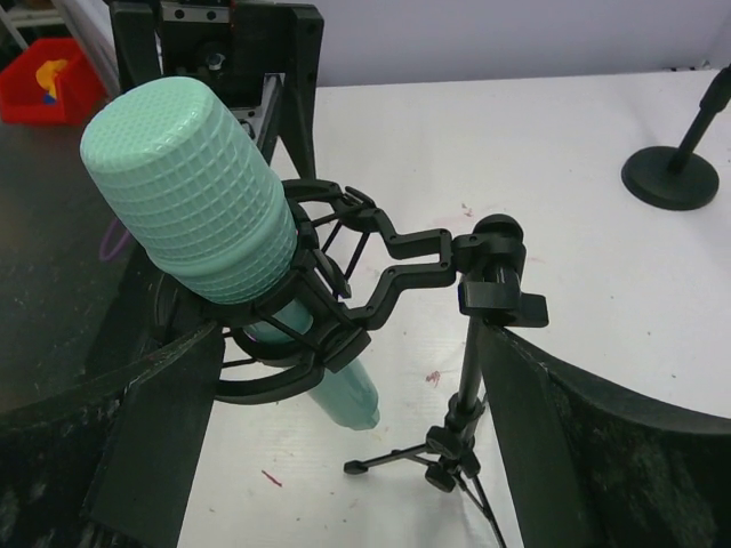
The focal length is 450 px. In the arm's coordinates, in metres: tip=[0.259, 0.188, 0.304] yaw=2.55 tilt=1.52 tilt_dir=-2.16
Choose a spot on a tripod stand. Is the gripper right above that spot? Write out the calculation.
Tripod stand: pixel (491, 297)
Where the gripper would land: (354, 356)
Offset right in the image ≈ 0.044 m
Offset up in the image ≈ 0.001 m
Image right, in the arm's axes = (cos(yaw), sin(yaw)) = (cos(2.55), sin(2.55)) = (-0.830, 0.558)
Image up, in the arm's axes = (-sin(yaw), cos(yaw)) = (-0.558, -0.830)
Move = offset right × image right + offset up × image up = 0.044 × (-0.830, 0.558) + 0.001 × (-0.558, -0.830) = (-0.037, 0.024) m
New position = tip + move = (0.259, 0.188) + (-0.037, 0.024) = (0.222, 0.212) m
Length of the move = √((-0.037)² + 0.024²) = 0.044 m
Lined up (within 0.02 m)? 0.044 ≥ 0.02, so no
